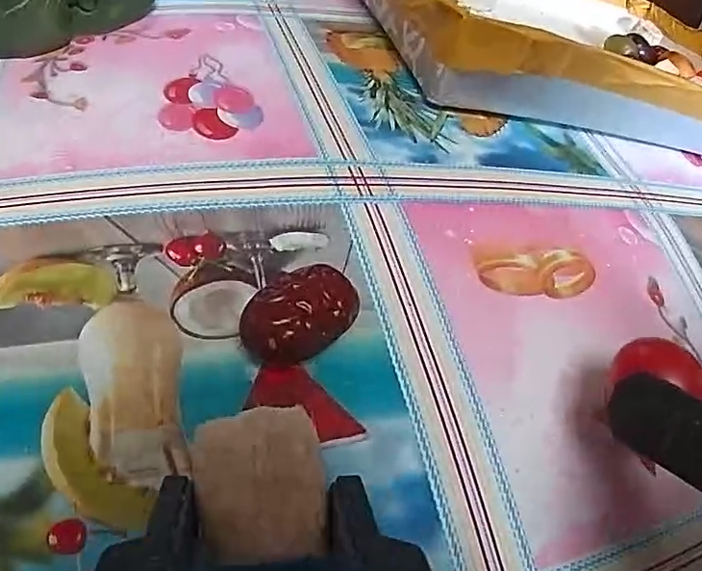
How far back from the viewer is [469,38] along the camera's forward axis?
0.737 feet

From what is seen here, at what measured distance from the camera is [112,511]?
0.118 m

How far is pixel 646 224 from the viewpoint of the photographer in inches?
9.55

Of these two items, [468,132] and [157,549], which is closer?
[157,549]

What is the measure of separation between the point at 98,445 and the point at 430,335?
0.097m

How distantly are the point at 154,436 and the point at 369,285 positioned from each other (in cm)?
7.8

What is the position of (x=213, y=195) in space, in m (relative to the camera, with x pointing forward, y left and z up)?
(0.187, 0.044, 0.029)

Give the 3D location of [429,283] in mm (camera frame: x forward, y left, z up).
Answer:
(185, -25, 1)

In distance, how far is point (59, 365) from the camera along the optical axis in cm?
13.6

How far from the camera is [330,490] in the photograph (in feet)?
0.373

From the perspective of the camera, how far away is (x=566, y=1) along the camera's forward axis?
0.401 m

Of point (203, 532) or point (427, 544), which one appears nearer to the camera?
point (203, 532)

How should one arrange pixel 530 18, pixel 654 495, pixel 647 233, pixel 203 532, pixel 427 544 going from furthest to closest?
1. pixel 530 18
2. pixel 647 233
3. pixel 654 495
4. pixel 427 544
5. pixel 203 532

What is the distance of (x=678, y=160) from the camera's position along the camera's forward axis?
11.90 inches

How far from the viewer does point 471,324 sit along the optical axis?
0.586ft

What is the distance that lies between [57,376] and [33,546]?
45mm

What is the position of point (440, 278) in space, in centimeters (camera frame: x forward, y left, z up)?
(18.7, -2.9, 0.2)

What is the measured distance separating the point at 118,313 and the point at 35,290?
26 mm

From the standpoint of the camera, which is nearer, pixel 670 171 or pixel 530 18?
pixel 670 171

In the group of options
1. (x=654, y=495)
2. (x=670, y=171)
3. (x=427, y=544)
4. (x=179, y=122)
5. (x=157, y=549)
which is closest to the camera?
(x=157, y=549)

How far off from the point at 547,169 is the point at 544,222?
0.128 ft

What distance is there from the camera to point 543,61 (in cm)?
23.6

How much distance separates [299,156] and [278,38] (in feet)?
0.313
